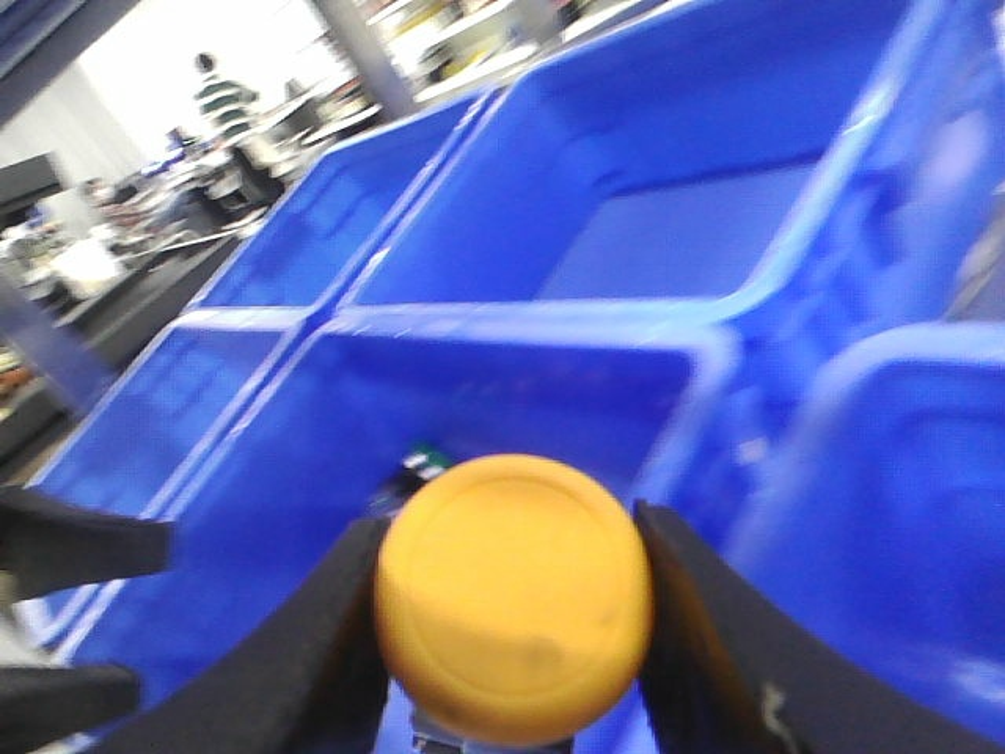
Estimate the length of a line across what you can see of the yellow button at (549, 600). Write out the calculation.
Real size ~ 3.6 cm
Edge pixels: (376, 600), (650, 600)
Apparent size = 650 - 376 = 274 px
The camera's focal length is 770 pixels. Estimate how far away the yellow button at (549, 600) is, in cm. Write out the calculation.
Distance from the camera = focal length * real size / apparent size = 770 * 3.6 / 274 = 10.1 cm
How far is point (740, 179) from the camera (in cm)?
71.2
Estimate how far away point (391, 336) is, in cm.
56.4
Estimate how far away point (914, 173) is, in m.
0.392
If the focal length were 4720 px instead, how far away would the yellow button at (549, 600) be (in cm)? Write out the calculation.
Distance from the camera = focal length * real size / apparent size = 4720 * 3.6 / 274 = 62.0 cm
